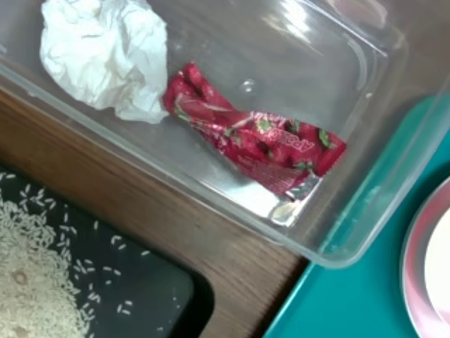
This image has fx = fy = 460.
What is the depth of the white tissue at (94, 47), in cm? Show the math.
True size ≈ 8.3 cm
Edges: (41, 49), (165, 46)
Size in pixels = sqrt((165 - 41)^2 + (49 - 46)^2) = 124 px
Distance = focal length * true size / size in pixels = 460 * 8.3 / 124 = 30.8 cm
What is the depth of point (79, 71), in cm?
30.6
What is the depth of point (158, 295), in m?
0.362
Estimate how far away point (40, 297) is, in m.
0.355
